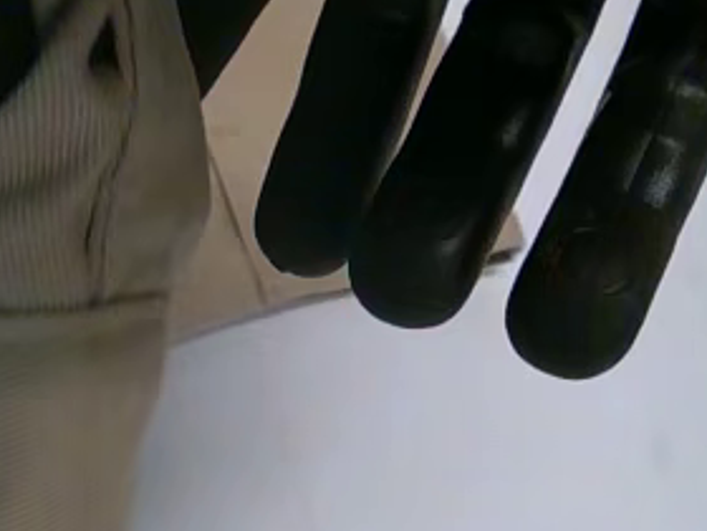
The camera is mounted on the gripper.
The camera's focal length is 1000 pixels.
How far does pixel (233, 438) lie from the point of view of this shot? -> 28.6 centimetres
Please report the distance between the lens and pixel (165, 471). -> 26.8 centimetres
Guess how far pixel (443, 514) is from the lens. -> 32.4 centimetres
